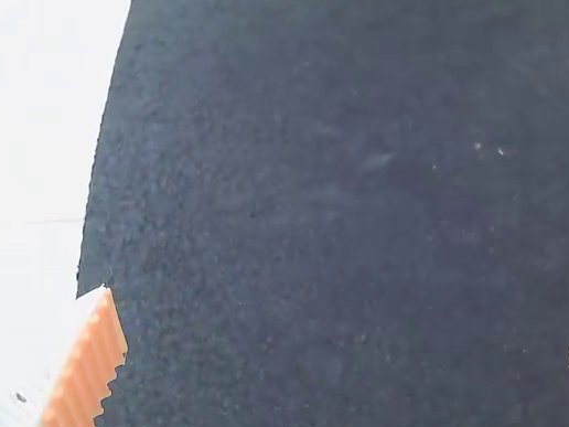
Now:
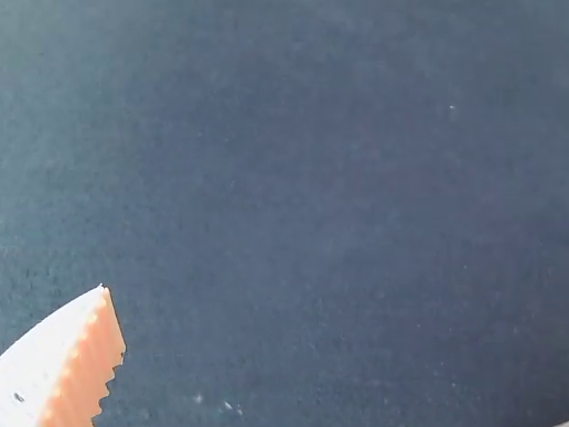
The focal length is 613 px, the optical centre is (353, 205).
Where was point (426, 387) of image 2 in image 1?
out of view
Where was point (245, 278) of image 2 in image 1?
[523, 76]
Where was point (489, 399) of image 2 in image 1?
out of view
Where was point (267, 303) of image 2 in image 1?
[539, 92]
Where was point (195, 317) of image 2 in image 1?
[488, 95]
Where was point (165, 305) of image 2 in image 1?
[465, 85]
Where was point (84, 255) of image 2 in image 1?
[398, 50]
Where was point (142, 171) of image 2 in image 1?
[443, 5]
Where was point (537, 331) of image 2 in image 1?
out of view
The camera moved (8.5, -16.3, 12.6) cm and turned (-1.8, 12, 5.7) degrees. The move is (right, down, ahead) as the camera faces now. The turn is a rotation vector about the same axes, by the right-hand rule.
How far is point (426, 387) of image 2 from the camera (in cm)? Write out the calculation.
Match in image 1: out of view, so can't triangulate
Depth ≈ 31.8 cm
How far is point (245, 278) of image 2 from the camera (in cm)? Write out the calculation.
Match in image 1: (523, 76)
Lens distortion: too large to triangulate
Depth ≈ 33.3 cm
